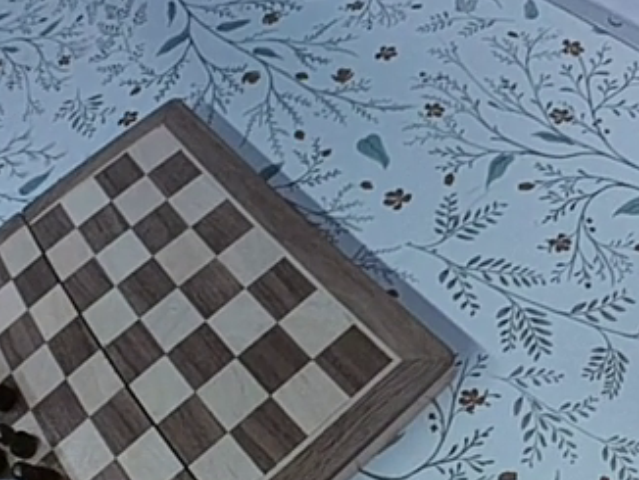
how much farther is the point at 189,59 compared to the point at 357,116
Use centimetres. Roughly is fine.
about 7 centimeters
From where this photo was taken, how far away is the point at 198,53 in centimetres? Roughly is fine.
about 55 centimeters
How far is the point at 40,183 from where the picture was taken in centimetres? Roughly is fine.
about 50 centimeters
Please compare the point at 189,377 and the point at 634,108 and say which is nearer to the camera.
the point at 189,377
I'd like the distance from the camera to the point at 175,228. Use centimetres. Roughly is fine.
about 42 centimeters
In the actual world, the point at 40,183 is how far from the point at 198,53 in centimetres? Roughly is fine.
about 17 centimeters
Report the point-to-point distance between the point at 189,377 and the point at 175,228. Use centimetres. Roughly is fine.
about 10 centimeters
